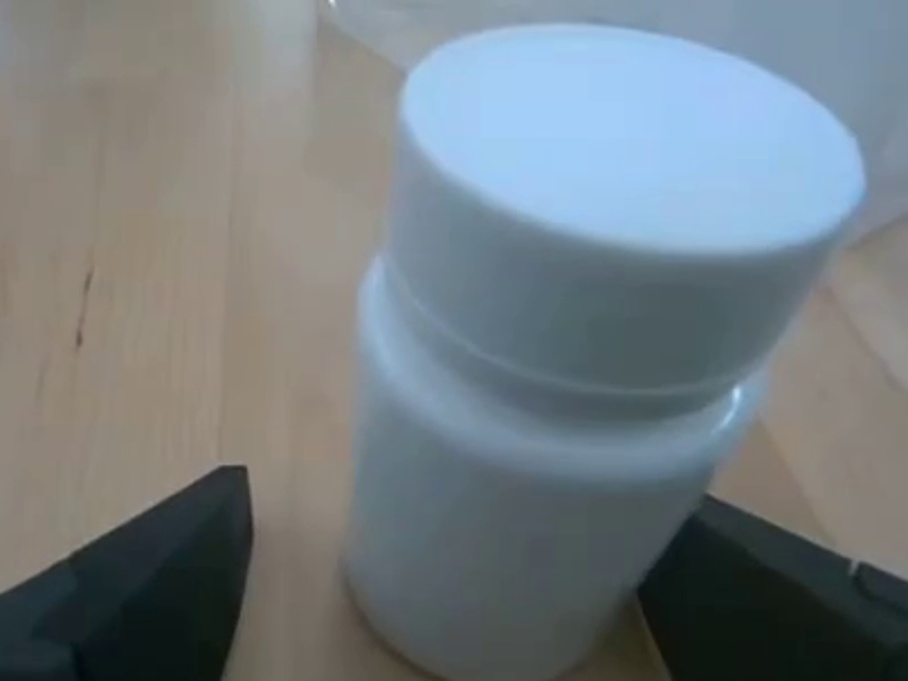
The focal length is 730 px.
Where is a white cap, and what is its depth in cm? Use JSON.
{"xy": [630, 176], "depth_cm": 4.9}
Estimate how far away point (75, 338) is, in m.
0.13
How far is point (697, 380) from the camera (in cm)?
5.3
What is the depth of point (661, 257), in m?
0.04
